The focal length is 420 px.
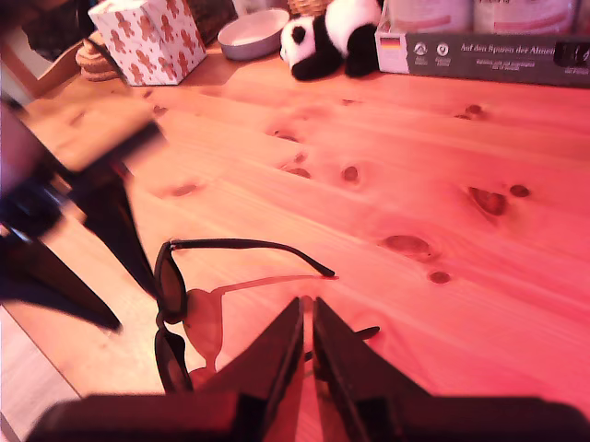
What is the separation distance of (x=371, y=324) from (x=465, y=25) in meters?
0.362

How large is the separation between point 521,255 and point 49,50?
3.051ft

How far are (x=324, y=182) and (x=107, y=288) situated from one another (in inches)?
9.10

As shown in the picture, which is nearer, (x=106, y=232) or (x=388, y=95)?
(x=106, y=232)

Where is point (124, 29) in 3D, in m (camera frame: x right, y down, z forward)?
(-0.264, -0.290, 0.628)

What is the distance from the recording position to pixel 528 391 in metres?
0.244

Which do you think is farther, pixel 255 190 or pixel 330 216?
pixel 255 190

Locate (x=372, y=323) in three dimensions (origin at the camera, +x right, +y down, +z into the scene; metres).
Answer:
(0.051, 0.072, 0.299)

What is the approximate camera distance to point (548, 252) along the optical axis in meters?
0.302

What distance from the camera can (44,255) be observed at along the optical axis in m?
0.261

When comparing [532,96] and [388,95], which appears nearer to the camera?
[532,96]

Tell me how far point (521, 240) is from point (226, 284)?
0.780ft

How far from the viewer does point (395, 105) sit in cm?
48.2

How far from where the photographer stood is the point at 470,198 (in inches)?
14.06

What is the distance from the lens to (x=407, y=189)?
0.383 m

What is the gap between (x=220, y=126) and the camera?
552 millimetres

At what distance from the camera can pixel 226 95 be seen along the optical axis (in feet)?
2.006
